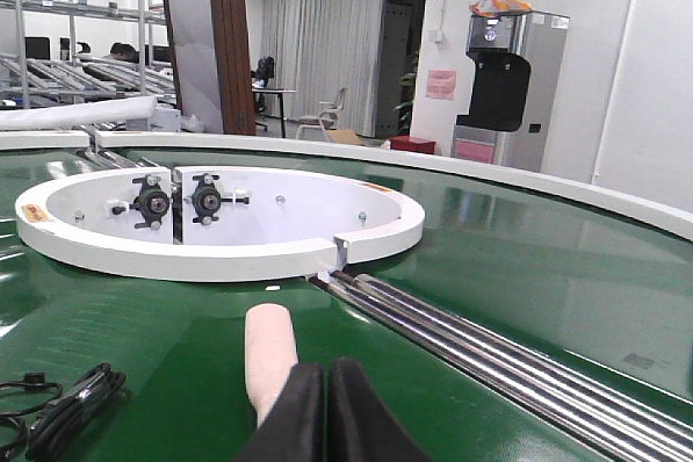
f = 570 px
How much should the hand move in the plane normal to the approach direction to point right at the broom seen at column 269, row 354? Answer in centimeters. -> 3.5 left; 14.0 down
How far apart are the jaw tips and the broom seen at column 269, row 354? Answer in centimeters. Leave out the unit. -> 29.4
